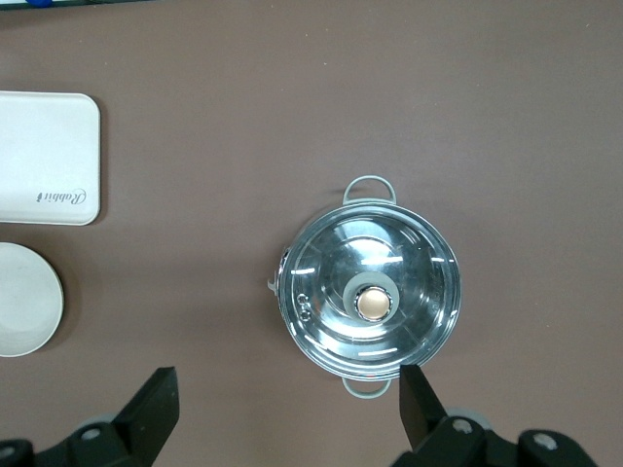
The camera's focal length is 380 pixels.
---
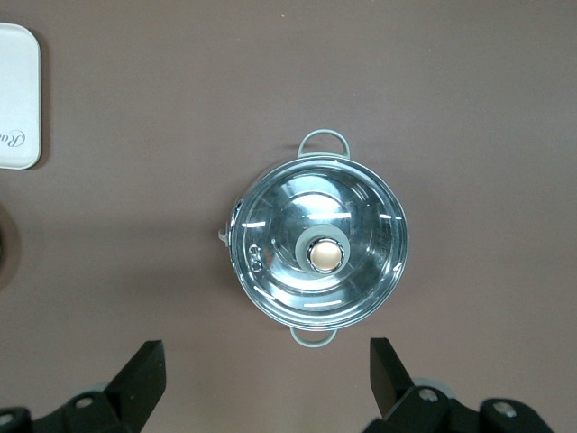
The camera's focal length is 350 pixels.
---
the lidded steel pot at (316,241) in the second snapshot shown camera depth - 42.7cm.
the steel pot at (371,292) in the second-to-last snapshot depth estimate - 45.5cm.
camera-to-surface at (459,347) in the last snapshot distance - 64.6cm.
